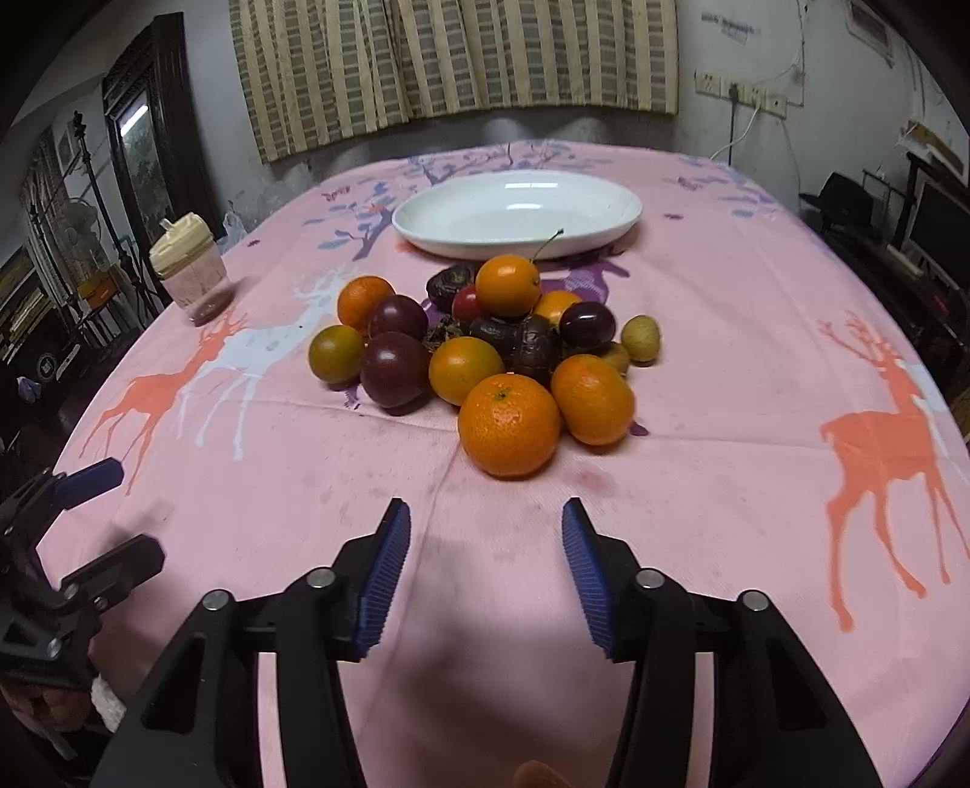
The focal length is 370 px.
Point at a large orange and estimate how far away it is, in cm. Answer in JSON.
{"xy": [510, 417], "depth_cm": 15.3}
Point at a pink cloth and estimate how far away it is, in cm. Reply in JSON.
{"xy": [486, 674], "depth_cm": 11.0}
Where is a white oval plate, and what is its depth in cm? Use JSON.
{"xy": [473, 217], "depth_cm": 38.6}
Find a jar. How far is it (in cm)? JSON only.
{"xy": [187, 261], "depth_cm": 28.4}
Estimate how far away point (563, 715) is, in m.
0.096
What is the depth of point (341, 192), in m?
0.576
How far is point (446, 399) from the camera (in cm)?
19.2
